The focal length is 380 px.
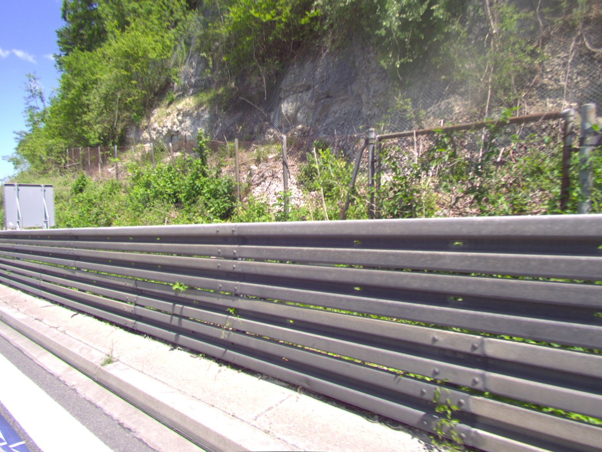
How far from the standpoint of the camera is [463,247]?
213 centimetres

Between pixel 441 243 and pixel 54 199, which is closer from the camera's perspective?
pixel 441 243

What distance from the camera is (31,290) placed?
7.42m

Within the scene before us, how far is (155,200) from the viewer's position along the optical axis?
1286cm

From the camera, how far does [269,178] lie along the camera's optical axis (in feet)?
35.2

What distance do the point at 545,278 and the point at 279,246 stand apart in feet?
5.74

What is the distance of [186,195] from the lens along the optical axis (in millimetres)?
10531

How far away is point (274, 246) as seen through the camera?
303 cm

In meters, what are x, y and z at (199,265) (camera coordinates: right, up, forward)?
(-1.82, -0.69, 6.67)

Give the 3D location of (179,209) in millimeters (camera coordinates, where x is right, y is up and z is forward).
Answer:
(-3277, 415, 9962)

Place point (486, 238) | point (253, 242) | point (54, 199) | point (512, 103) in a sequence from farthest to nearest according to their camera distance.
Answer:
point (54, 199) → point (512, 103) → point (253, 242) → point (486, 238)

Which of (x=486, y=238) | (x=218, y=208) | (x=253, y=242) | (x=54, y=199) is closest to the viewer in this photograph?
(x=486, y=238)

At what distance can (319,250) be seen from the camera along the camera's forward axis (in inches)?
108

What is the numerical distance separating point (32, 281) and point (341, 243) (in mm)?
7571

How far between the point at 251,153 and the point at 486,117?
12135 mm

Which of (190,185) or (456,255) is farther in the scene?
(190,185)

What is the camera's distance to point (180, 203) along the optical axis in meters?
11.3

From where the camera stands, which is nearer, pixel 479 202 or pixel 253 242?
pixel 253 242

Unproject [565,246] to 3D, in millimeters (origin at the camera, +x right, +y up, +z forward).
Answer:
(1261, -96, 1852)

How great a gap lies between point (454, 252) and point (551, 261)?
0.45 metres

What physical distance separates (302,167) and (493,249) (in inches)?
318

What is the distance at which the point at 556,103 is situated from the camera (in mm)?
2948

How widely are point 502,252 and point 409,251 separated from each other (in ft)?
1.67
